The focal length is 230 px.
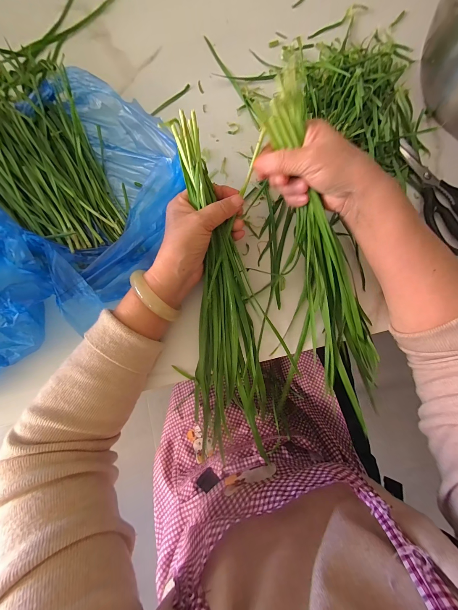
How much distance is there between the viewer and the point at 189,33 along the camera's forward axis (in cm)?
39.4

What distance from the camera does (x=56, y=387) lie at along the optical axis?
22.3cm

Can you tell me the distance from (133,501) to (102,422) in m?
0.903

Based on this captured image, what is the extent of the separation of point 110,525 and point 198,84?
0.573 meters

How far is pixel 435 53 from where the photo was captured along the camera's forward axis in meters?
0.326

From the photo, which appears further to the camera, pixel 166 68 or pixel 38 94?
pixel 166 68

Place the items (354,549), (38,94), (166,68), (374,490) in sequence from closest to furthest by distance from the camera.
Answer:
1. (354,549)
2. (374,490)
3. (38,94)
4. (166,68)

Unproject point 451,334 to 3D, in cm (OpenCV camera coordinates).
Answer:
(23.1, 3.1, 24.2)

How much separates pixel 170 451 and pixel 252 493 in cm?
27.3

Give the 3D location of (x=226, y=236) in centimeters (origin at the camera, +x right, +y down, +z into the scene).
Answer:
(-0.3, -7.9, 27.0)

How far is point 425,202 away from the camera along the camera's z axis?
326mm

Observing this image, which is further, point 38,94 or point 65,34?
point 65,34

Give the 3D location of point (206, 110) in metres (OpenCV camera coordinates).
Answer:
(-0.034, -0.304, 0.363)

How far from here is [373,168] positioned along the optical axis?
0.214 meters

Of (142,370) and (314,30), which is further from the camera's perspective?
(314,30)

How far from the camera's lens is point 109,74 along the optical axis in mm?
373

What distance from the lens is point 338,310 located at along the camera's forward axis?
0.952 ft

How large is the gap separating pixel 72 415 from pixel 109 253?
17.3 centimetres

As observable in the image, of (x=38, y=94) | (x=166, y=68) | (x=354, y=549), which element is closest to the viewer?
(x=354, y=549)

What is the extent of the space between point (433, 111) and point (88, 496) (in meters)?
0.649

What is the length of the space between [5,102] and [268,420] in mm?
658

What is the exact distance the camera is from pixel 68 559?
0.163m

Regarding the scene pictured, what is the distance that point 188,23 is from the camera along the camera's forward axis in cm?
39.8
